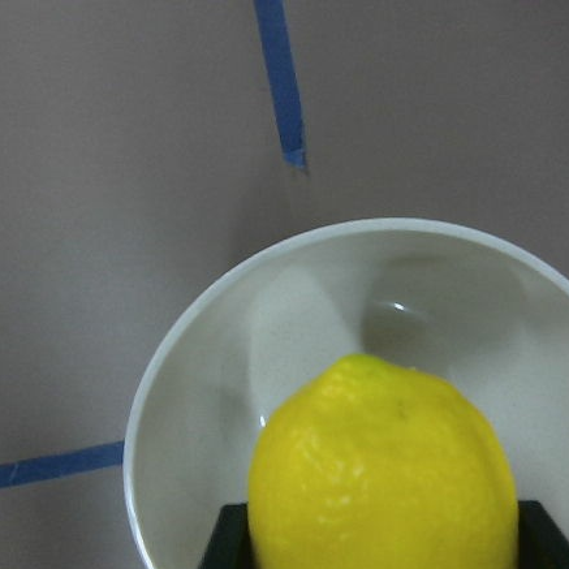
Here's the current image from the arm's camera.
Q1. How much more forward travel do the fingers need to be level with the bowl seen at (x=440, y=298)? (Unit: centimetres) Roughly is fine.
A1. 8 centimetres

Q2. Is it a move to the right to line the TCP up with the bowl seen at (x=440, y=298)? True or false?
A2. true

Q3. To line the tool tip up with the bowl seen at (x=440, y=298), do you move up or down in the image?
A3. up

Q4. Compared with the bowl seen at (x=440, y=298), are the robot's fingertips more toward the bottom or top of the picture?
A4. bottom

